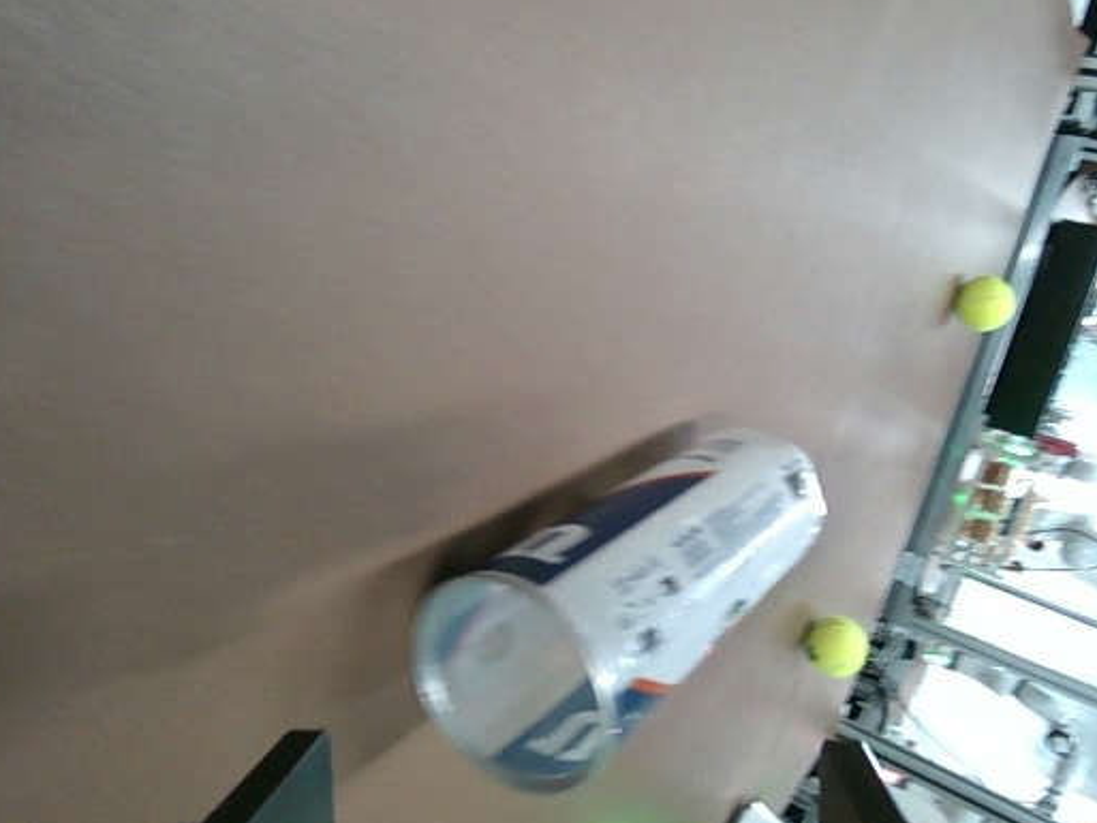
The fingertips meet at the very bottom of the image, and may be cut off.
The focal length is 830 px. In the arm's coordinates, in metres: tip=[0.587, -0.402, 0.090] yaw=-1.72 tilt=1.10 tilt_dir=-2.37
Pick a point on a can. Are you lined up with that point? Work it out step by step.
Can: at (623, 601)
Going straight down, the gripper lands at: (260, 598)
Error right in the picture ≈ 0.080 m
Error up in the picture ≈ -0.043 m
Picture right, in the arm's axes = (cos(yaw), sin(yaw)) = (cos(-1.72), sin(-1.72)) = (-0.149, -0.989)
Picture up, in the arm's axes = (-sin(yaw), cos(yaw)) = (0.989, -0.149)
Move = error right × picture right + error up × picture up = 0.080 × (-0.149, -0.989) + (-0.043) × (0.989, -0.149) = (-0.054, -0.073) m
Goal = tip + move = (0.587, -0.402) + (-0.054, -0.073) = (0.533, -0.475) m
Length of the move = √((-0.054)² + (-0.073)²) = 0.091 m
Lined up (within 0.02 m)? 0.091 ≥ 0.02, so no
